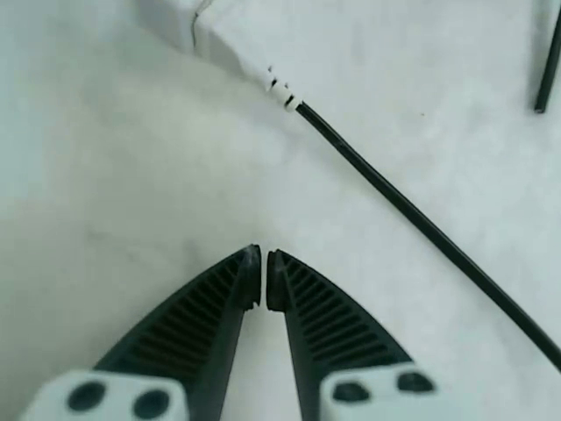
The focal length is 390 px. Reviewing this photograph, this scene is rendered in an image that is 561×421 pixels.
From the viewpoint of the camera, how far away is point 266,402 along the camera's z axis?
14.8 cm

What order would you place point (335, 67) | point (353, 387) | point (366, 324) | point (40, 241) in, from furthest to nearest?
point (335, 67) > point (40, 241) > point (366, 324) > point (353, 387)

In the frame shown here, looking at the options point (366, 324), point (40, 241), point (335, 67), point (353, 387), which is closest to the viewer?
point (353, 387)

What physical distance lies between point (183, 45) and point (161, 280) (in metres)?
0.091

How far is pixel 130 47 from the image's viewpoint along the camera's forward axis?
15.4 centimetres

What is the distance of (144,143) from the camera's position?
0.500ft

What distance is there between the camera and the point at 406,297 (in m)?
0.159

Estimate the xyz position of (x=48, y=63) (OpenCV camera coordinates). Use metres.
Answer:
(-0.091, -0.056, 0.150)

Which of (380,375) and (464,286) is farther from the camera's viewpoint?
(464,286)

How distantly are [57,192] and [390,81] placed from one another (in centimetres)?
13.9

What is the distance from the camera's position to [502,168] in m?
0.168

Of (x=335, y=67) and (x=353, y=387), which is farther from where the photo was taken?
(x=335, y=67)

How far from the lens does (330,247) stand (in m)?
0.159

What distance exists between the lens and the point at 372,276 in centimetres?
15.9

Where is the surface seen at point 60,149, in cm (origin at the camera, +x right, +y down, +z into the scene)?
(-8.6, -2.3, 14.9)

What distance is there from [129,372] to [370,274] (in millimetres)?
101

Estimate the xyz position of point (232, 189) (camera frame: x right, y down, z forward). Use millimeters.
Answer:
(-22, -9, 156)

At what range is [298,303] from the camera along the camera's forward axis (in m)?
0.106

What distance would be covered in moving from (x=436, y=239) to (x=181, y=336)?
0.109m

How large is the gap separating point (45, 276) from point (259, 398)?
91mm

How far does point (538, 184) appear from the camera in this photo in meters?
0.167

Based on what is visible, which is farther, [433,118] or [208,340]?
[433,118]

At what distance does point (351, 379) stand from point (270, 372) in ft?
0.262
